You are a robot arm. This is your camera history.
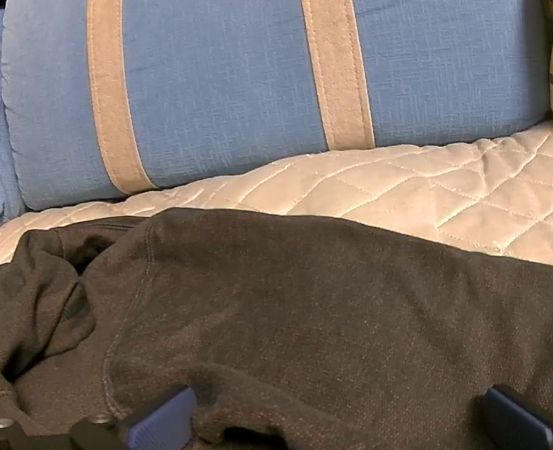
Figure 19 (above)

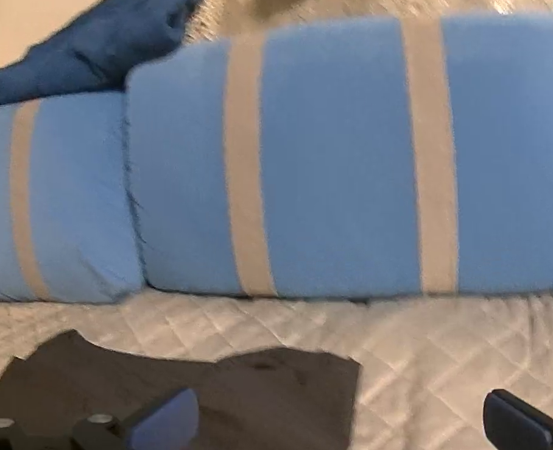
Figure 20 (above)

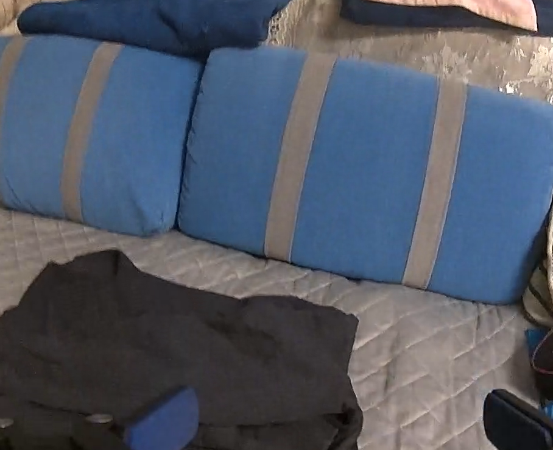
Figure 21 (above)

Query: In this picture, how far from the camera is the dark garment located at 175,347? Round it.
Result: 49 cm.
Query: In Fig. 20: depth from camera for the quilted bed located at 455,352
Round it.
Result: About 41 cm from the camera.
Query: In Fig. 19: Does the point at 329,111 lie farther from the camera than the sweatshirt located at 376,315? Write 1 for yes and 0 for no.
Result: 1
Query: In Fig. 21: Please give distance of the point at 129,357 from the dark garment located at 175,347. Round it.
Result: Estimated: 5 cm.
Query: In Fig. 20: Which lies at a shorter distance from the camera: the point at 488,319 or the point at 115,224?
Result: The point at 488,319.
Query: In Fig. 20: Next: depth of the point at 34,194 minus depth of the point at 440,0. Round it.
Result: Estimated 9 cm.
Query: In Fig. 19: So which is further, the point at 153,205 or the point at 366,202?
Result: The point at 153,205 is more distant.
